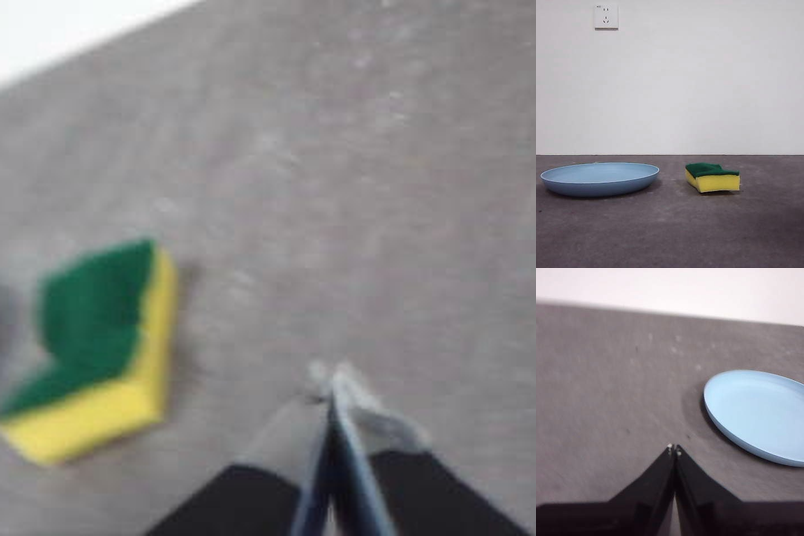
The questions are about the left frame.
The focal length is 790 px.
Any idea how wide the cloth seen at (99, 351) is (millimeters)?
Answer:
About 64 mm.
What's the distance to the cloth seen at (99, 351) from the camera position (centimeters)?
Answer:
About 33.8 cm.
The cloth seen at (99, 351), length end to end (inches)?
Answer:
About 4.3 in.
